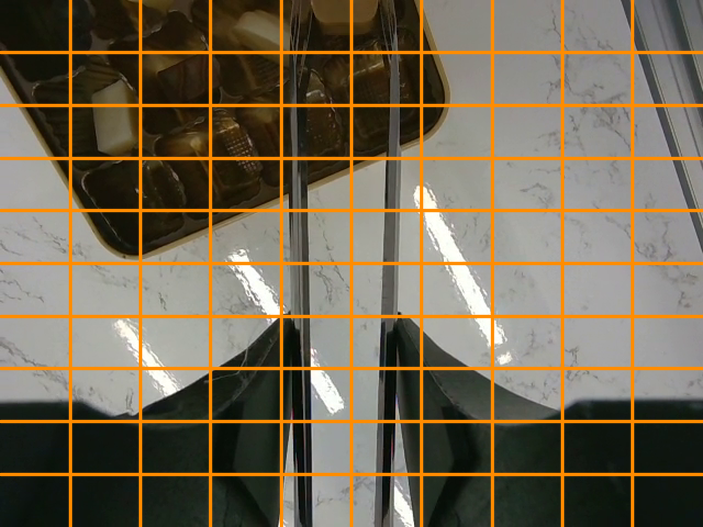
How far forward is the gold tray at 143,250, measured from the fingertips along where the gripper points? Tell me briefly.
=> It's 6.4 cm.
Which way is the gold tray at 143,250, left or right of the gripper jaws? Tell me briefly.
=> left
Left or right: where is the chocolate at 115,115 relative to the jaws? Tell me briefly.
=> left
